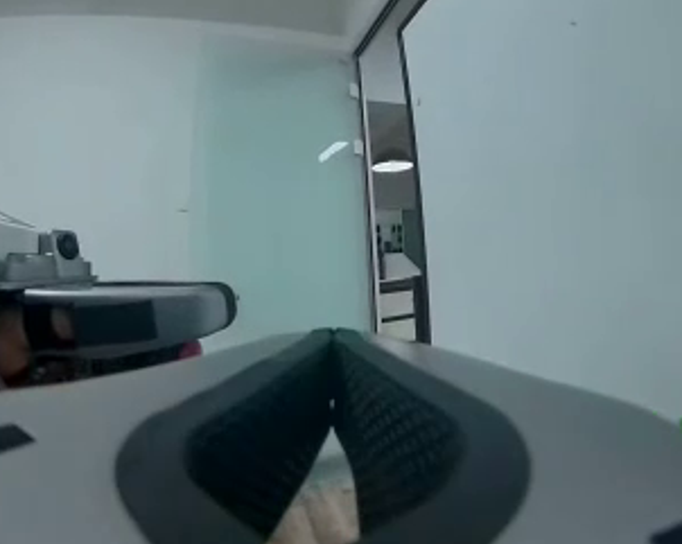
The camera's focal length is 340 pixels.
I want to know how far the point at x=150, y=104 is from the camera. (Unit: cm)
~146.1 cm.

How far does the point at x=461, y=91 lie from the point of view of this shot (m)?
~0.510 m.

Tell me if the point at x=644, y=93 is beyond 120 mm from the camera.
Yes.

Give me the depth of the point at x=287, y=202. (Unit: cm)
~171.8 cm.

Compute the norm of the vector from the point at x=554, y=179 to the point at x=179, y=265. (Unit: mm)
~1625 mm.

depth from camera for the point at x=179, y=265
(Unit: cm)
~160.9 cm.

